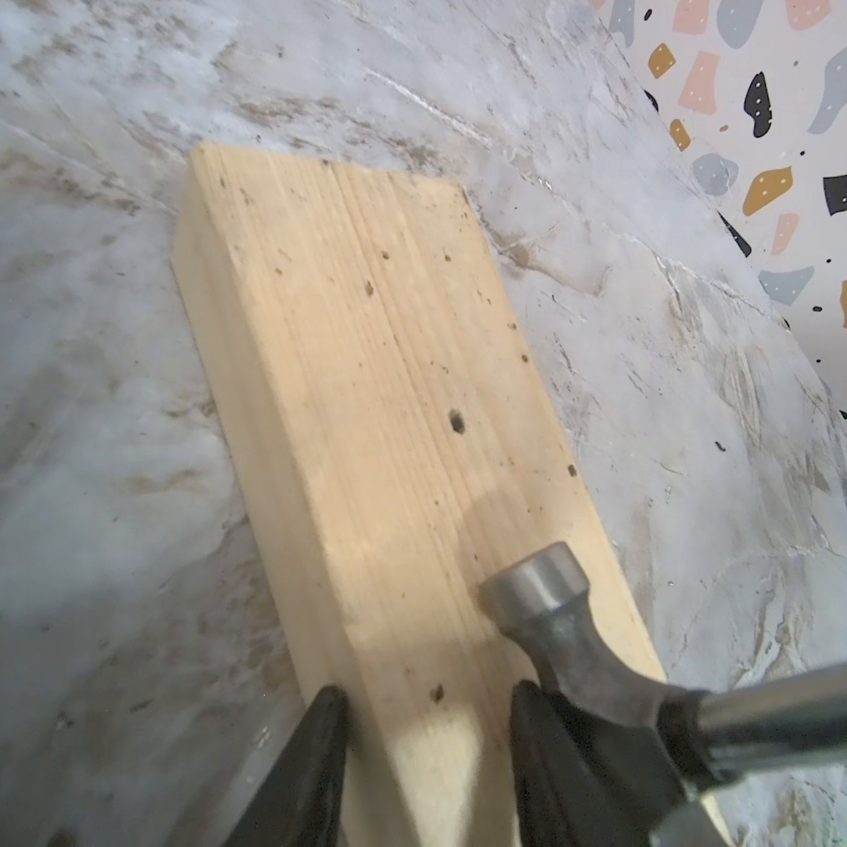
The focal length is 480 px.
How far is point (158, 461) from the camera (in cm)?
11.2
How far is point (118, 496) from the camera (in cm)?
10.6
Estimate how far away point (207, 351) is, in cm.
11.8
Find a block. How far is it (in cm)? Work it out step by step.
Position in the image: (380, 411)
Edges: (326, 160), (511, 782)
Size in pixels = √((511 − 326)² + (782 − 160)²) = 649 px
Physical size ≈ 13.4 cm
Depth = focal length × physical size ÷ size in pixels = 480 × 13.4 ÷ 649 = 9.9 cm
